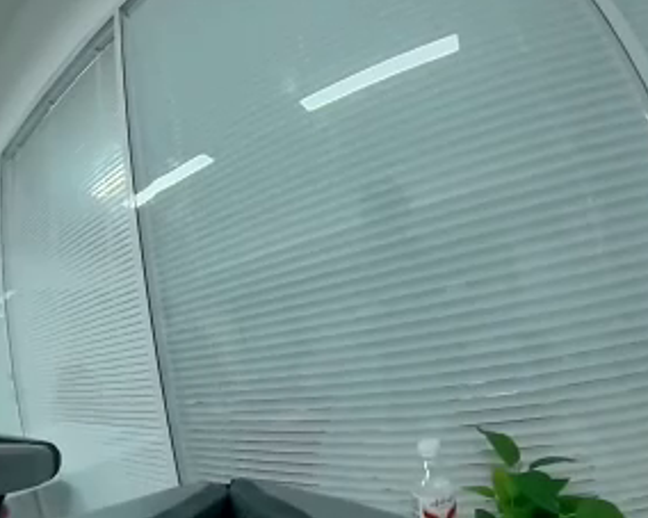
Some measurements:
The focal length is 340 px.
The z-distance from the camera to point 37,311 is 1056 millimetres.
The distance separating point 224,55 and point 432,318 is roughly 776 millimetres.
The distance from the camera to point 224,55 is 805 millimetres.
The distance separating point 222,112 and point 217,236 is roughly 304 millimetres.
As far as I can tell, point 222,112 is 788 millimetres from the camera.
In the comparison between point 350,357 and point 217,236, the closer to the camera is point 350,357.
